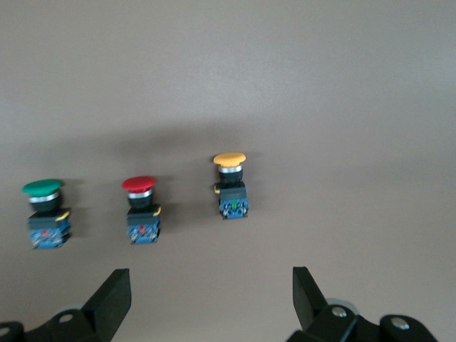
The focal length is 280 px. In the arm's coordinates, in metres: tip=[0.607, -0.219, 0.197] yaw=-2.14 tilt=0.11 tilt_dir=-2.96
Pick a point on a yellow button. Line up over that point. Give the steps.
Yellow button: pixel (229, 187)
Where the gripper would land: (208, 187)
Gap right in the image ≈ 0.026 m
Gap up in the image ≈ 0.006 m
Image right, in the arm's axes = (cos(yaw), sin(yaw)) = (cos(-2.14), sin(-2.14)) = (-0.539, -0.842)
Image up, in the arm's axes = (-sin(yaw), cos(yaw)) = (0.842, -0.539)
Move = gap right × image right + gap up × image up = 0.026 × (-0.539, -0.842) + 0.006 × (0.842, -0.539) = (-0.009, -0.025) m
Target = tip + move = (0.607, -0.219) + (-0.009, -0.025) = (0.598, -0.244) m
Distance to move = √((-0.009)² + (-0.025)²) = 0.027 m
Lined up to begin with (within 0.02 m)? 0.027 ≥ 0.02, so no
